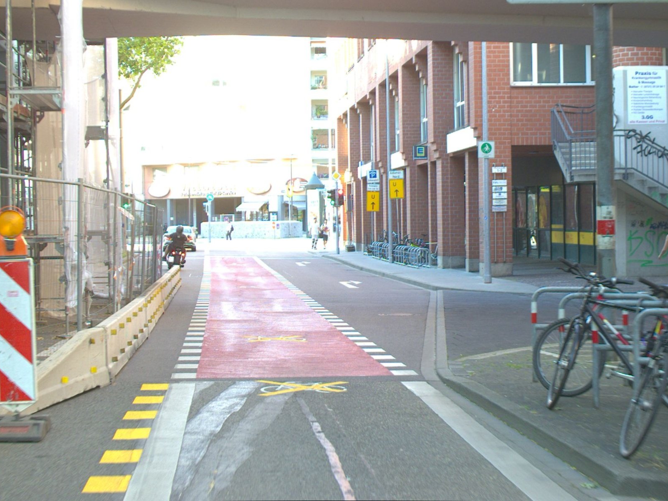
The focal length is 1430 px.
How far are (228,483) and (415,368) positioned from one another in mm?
7229

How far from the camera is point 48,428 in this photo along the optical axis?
402 inches

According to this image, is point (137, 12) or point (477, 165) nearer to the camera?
point (137, 12)

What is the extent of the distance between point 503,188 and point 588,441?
1182 inches

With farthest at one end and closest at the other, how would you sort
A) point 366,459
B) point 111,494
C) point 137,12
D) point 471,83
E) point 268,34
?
point 471,83
point 268,34
point 137,12
point 366,459
point 111,494

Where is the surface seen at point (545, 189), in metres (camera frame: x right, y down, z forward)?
(7.76, -2.21, 52.35)

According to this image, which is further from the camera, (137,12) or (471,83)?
(471,83)

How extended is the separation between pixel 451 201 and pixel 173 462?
38.6m

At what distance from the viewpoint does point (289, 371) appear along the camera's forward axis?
15.5m

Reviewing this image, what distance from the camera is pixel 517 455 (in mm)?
9841

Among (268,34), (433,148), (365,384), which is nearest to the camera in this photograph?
(365,384)

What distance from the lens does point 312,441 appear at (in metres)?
10.4

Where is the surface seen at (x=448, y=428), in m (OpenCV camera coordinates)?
(0.89, 1.37, 11.09)

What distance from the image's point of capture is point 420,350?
18458 mm

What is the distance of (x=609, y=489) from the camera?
333 inches

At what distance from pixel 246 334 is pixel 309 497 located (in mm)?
12863

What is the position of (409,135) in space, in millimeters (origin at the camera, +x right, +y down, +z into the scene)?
(3289, -4947, 61917)

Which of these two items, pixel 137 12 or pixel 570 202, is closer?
pixel 137 12

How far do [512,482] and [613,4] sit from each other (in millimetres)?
7790

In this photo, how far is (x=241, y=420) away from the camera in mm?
11659

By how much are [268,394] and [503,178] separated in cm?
2689

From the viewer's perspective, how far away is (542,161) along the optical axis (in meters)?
47.7

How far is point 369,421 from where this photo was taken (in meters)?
11.4
